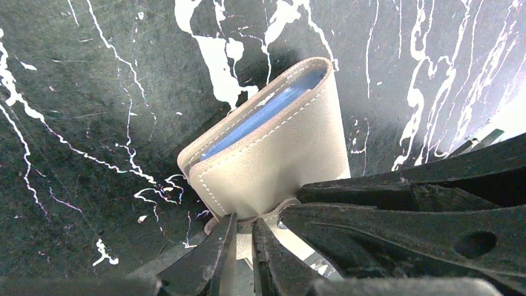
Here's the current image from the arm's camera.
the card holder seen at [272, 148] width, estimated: 49 mm
